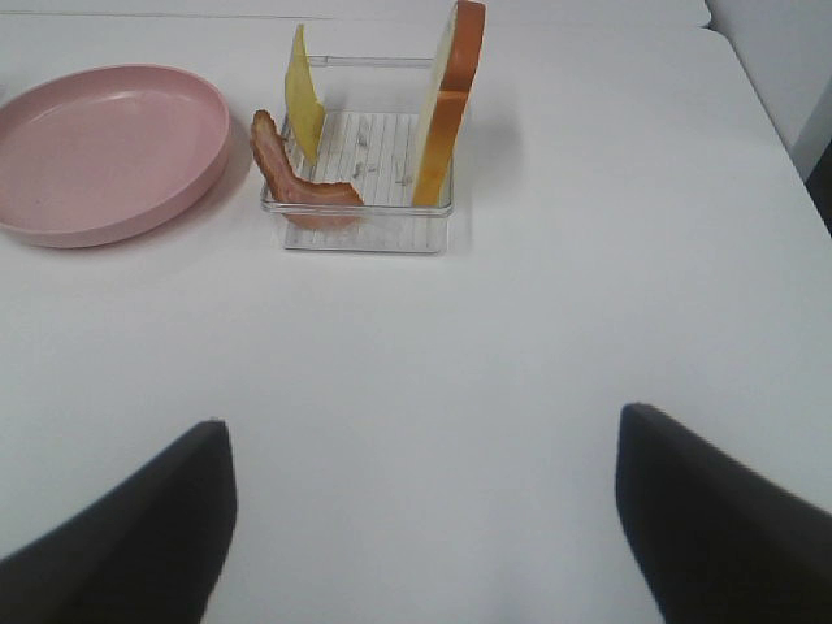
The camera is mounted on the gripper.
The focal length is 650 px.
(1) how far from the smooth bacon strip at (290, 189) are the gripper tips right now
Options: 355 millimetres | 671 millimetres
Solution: 355 millimetres
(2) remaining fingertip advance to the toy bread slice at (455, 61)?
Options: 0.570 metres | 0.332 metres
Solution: 0.332 metres
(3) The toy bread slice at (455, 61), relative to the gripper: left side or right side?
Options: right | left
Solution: right
